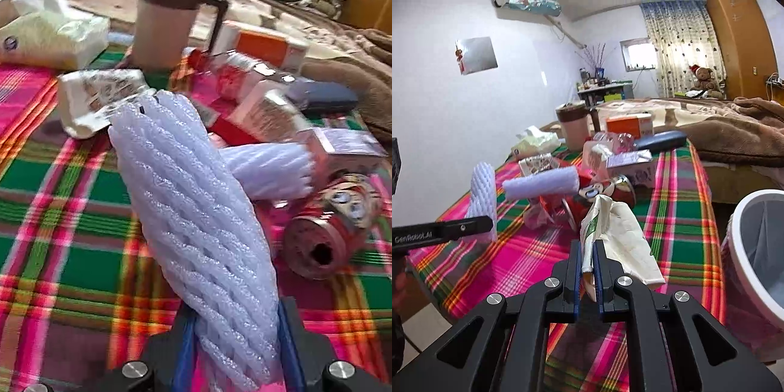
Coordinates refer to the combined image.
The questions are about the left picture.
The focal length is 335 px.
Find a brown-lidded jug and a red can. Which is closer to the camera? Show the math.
Brown-lidded jug: at (168, 19), depth ≈ 34.4 cm
Red can: at (324, 235), depth ≈ 20.3 cm
Depths: 20.3 < 34.4
Answer: red can
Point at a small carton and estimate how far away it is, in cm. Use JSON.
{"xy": [347, 152], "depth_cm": 27.0}
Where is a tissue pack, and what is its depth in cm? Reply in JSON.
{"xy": [54, 34], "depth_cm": 30.3}
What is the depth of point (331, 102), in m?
0.433
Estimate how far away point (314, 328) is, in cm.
20.1
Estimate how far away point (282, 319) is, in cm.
10.4
